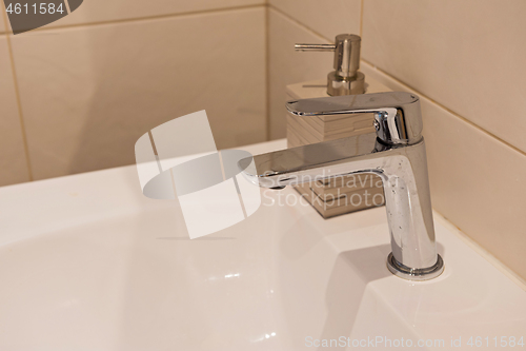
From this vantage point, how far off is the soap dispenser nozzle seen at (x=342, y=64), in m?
0.730
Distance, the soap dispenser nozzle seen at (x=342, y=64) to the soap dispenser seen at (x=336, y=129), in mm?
65
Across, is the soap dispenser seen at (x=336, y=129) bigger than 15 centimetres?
No.
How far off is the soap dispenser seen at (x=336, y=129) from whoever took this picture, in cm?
71.3
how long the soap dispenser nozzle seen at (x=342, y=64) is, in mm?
57
